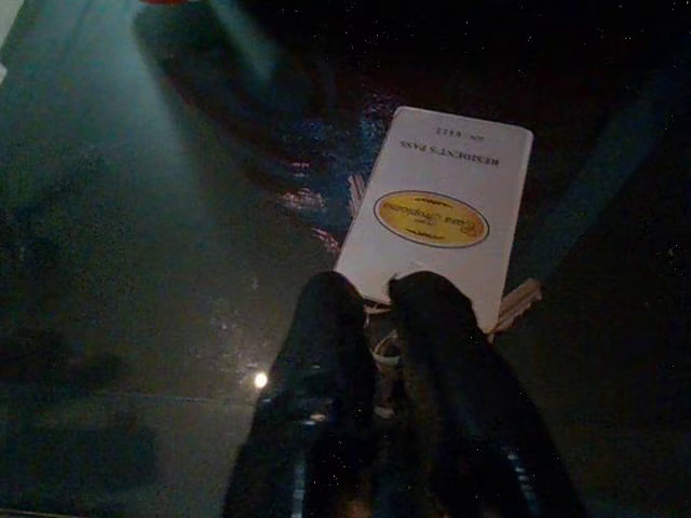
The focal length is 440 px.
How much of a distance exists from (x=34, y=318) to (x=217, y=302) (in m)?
0.063

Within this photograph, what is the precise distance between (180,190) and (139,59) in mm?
80

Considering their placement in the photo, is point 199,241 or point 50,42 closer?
point 199,241

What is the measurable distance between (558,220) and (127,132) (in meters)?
0.166

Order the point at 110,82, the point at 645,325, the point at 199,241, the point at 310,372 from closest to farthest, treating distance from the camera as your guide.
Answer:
the point at 310,372, the point at 645,325, the point at 199,241, the point at 110,82

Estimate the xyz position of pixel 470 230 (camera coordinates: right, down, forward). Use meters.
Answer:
(0.036, -0.007, 0.128)

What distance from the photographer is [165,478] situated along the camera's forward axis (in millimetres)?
114

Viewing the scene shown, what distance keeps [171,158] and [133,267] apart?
4.7 cm

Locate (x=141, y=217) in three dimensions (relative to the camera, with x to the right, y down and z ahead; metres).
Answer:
(-0.073, -0.013, 0.157)

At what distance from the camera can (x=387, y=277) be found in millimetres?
122

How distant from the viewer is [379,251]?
12.9cm

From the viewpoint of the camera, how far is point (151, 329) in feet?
0.444

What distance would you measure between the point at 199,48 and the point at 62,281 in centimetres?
11.6

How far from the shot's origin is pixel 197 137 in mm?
172

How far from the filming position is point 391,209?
136 millimetres

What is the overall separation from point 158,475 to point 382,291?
0.251 feet

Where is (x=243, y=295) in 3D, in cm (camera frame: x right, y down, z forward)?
(-3.2, 1.3, 13.7)

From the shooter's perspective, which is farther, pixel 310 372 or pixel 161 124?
pixel 161 124

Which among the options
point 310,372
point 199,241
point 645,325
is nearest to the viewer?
point 310,372

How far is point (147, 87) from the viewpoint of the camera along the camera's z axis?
189mm

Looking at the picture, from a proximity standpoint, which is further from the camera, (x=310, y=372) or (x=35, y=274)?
(x=35, y=274)

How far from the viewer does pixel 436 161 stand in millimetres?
142

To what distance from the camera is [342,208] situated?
149mm
